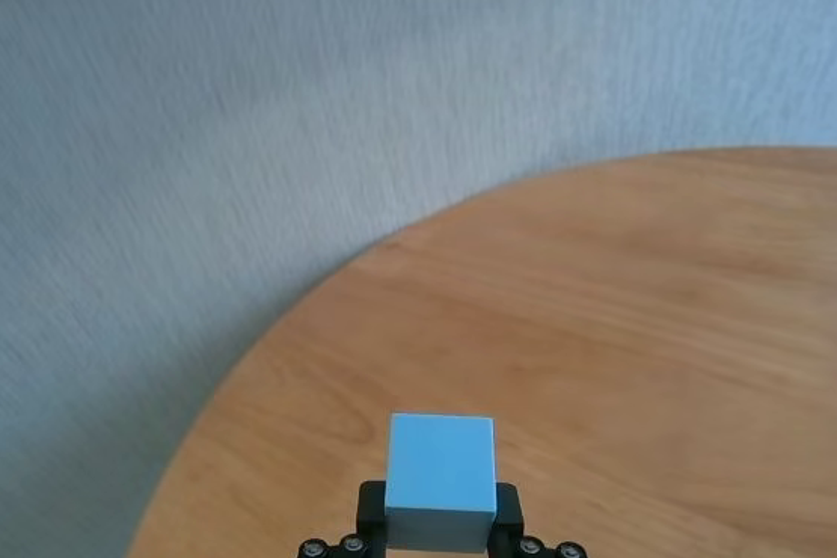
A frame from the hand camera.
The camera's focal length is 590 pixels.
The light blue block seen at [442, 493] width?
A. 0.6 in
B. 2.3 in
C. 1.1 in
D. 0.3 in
C.
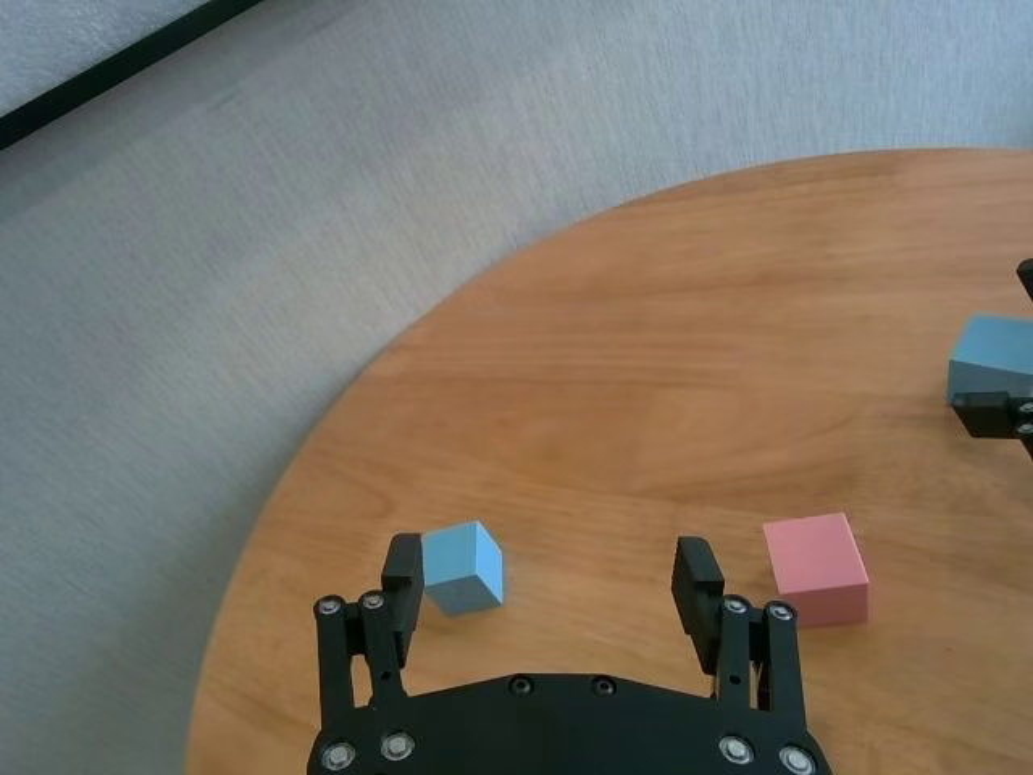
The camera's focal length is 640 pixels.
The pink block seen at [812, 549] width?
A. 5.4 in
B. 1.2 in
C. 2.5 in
B.
